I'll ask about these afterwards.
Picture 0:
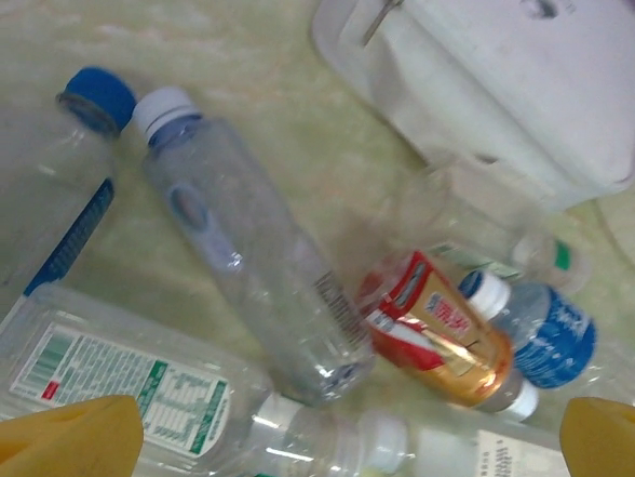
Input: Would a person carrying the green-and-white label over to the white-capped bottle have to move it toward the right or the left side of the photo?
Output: Right
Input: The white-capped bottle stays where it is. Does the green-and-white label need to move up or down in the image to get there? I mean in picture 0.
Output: Up
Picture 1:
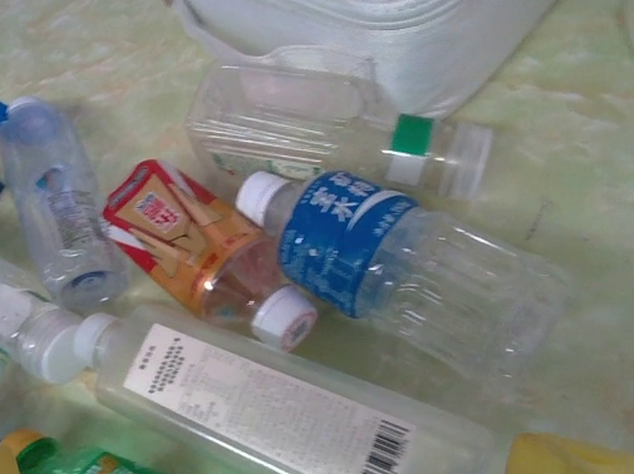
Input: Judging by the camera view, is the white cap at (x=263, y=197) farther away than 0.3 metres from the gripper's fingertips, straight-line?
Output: Nope
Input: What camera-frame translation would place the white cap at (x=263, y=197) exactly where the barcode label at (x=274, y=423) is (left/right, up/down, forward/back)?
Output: 0.003 metres to the right, 0.100 metres down, 0.063 metres back
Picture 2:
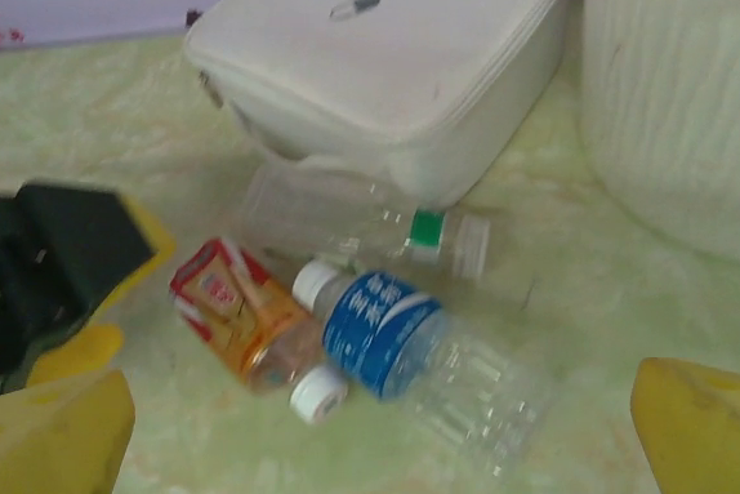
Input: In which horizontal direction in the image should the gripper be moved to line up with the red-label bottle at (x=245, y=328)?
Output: Left
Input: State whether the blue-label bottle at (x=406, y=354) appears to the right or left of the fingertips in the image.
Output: Right
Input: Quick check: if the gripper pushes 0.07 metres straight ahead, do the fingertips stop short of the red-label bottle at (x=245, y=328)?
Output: Yep
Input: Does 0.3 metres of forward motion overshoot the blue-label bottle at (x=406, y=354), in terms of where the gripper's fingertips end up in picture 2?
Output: Yep
